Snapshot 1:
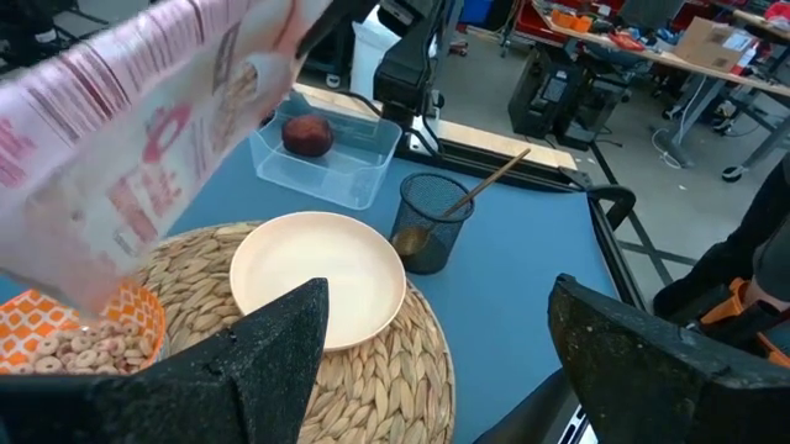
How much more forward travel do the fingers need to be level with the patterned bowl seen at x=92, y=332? 16.9 cm forward.
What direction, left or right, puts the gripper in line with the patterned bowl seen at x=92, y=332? Looks like left.
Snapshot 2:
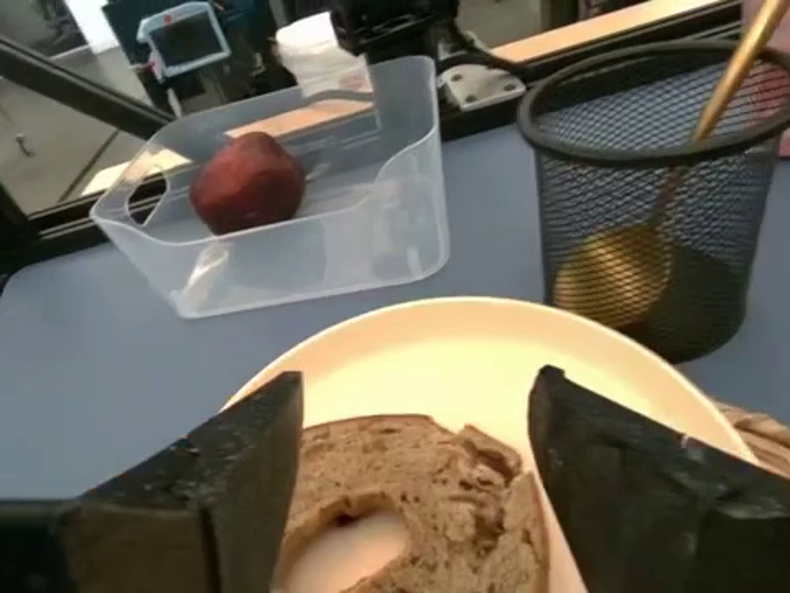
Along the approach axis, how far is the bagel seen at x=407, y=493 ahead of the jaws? Around 3.7 cm to go.
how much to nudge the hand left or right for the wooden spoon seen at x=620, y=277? Maybe 8.4 cm right.
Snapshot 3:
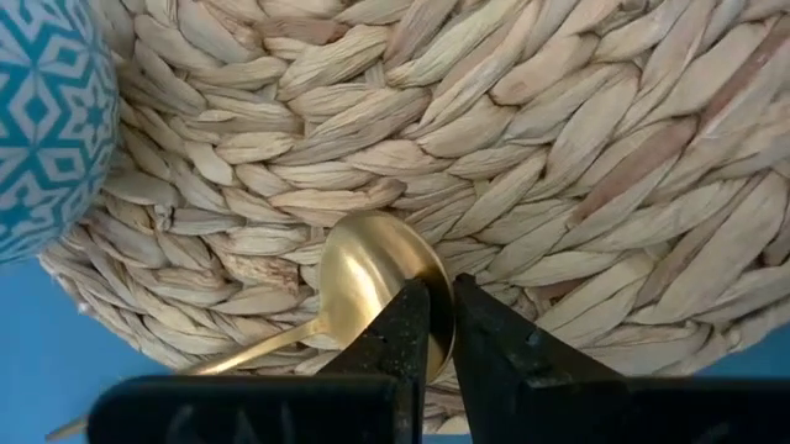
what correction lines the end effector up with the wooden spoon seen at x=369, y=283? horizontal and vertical About 1.8 cm left and 0.1 cm up.
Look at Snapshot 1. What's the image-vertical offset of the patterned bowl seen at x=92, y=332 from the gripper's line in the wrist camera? 13.6 cm down relative to the gripper axis.
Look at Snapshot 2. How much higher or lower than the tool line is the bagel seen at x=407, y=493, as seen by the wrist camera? 5.8 cm down.
